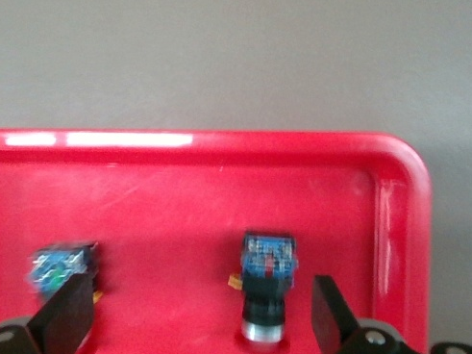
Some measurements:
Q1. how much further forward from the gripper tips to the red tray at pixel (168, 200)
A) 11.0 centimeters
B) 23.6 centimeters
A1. A

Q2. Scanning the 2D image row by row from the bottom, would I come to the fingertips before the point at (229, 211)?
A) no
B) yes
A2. B

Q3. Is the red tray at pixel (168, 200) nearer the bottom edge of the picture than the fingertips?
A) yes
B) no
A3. B

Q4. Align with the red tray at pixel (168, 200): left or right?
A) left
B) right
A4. A

